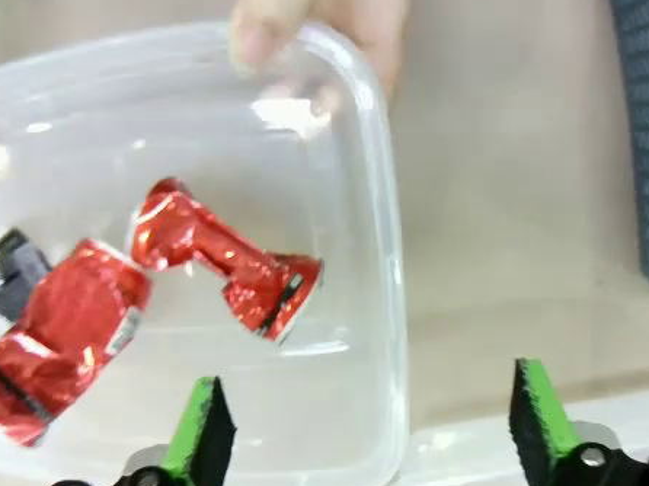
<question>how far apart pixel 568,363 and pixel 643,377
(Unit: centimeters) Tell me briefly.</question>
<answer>The distance is about 7.7 cm.</answer>
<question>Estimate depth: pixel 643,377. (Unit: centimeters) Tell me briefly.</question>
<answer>Close to 38.2 cm.</answer>
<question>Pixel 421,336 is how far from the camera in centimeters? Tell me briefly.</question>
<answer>Roughly 39.5 cm.</answer>
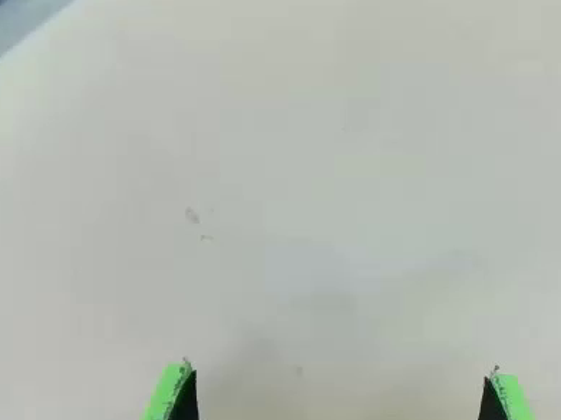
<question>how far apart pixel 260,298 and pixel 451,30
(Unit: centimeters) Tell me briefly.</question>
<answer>The distance is about 16.5 cm.</answer>
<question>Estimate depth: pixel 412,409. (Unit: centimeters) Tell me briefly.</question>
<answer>Close to 21.8 cm.</answer>
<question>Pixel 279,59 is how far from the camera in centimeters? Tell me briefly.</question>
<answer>Roughly 26.2 cm.</answer>
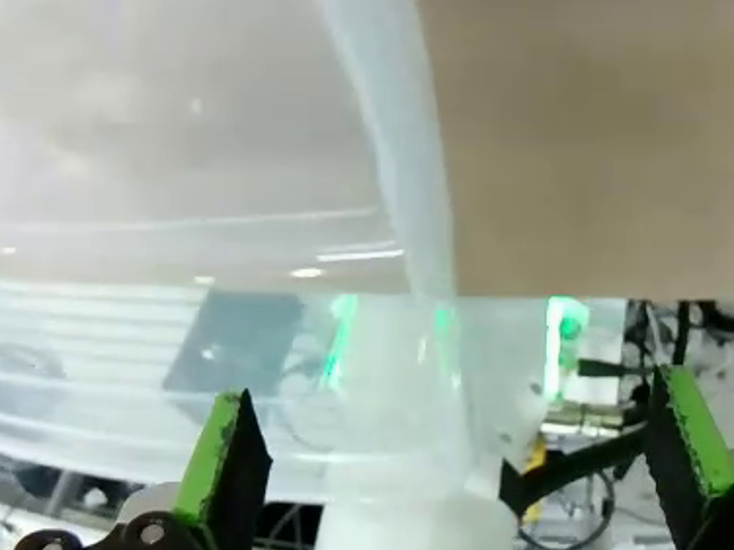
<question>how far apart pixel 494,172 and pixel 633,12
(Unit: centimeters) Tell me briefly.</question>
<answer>The distance is about 7.9 cm.</answer>
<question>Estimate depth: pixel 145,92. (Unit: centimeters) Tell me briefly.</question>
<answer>Close to 26.0 cm.</answer>
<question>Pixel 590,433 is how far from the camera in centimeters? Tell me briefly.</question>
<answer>Roughly 49.1 cm.</answer>
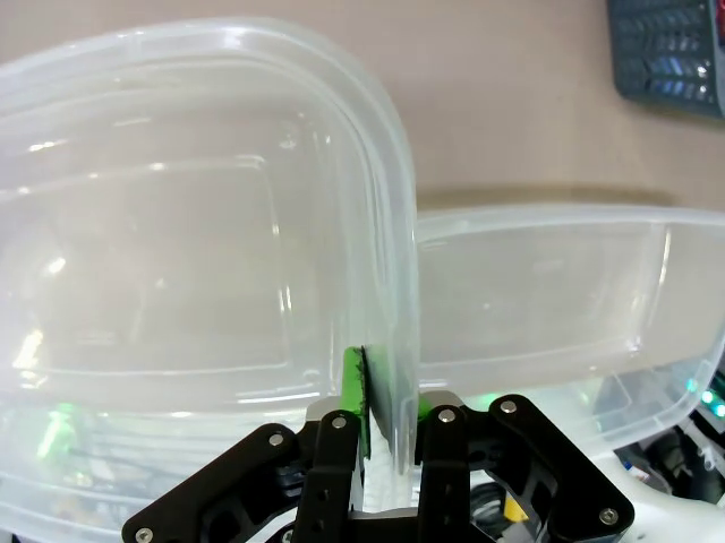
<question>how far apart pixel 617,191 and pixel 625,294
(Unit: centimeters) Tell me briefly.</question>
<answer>The distance is about 11.0 cm.</answer>
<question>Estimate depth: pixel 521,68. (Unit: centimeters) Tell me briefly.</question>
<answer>Close to 26.5 cm.</answer>
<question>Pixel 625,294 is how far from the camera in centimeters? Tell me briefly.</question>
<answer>Roughly 35.6 cm.</answer>
